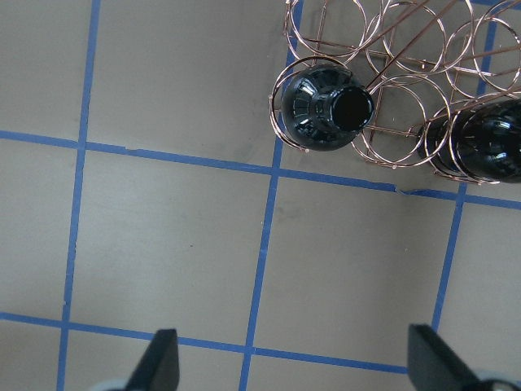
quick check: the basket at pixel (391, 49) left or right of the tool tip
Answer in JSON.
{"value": "right"}
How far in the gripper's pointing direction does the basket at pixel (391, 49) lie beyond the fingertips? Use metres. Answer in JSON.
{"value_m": 0.325}
